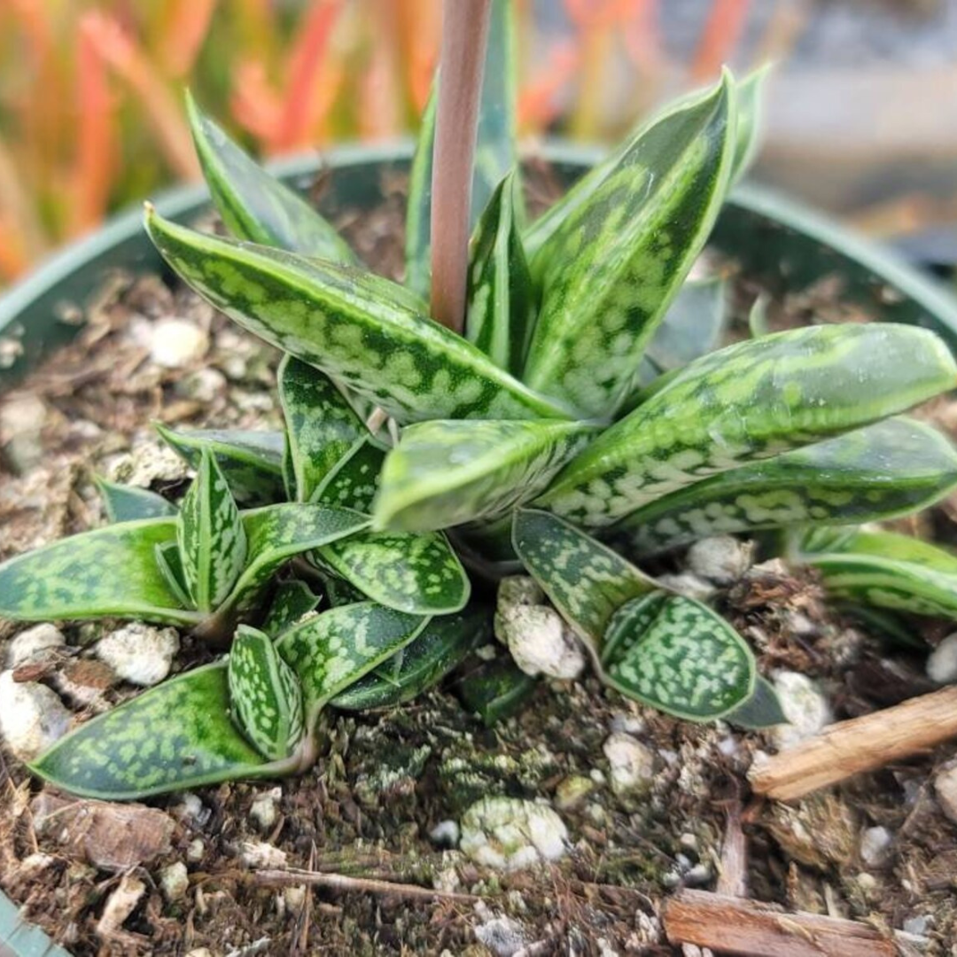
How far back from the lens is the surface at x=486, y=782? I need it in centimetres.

23.2 centimetres

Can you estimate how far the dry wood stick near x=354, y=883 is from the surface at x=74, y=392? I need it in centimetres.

10.3 centimetres

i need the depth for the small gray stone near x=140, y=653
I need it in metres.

0.229 metres

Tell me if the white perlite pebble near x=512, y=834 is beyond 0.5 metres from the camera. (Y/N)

N

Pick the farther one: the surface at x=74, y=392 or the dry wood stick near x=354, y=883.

the surface at x=74, y=392

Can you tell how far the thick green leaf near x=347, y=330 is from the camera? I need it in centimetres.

20.0 centimetres

